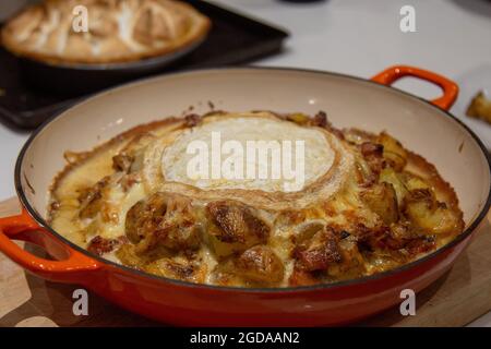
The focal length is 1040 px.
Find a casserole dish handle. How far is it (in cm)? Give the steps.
Pixel: (422, 75)
Opposite edges: (376, 74), (457, 94)
Size in pixels = √((457 - 376)² + (94 - 74)²) = 83 px
Physical size ≈ 6.0 cm
Distance from the camera = focal length × physical size / size in pixels = 1040 × 6.0 / 83 = 75.2 cm
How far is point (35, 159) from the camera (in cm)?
67.9
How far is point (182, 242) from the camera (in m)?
0.601
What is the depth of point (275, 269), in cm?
58.1
